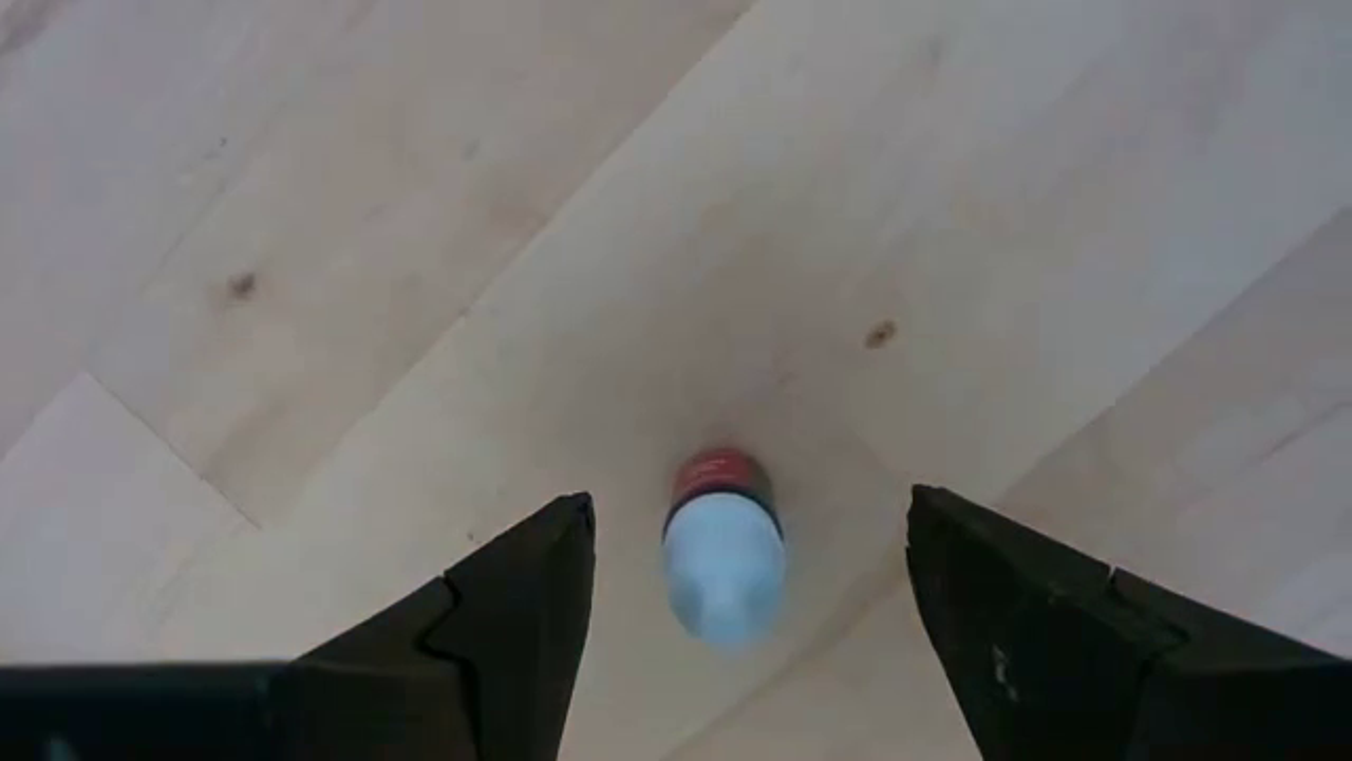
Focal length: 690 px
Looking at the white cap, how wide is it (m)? 0.019
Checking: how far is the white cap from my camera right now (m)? 0.104
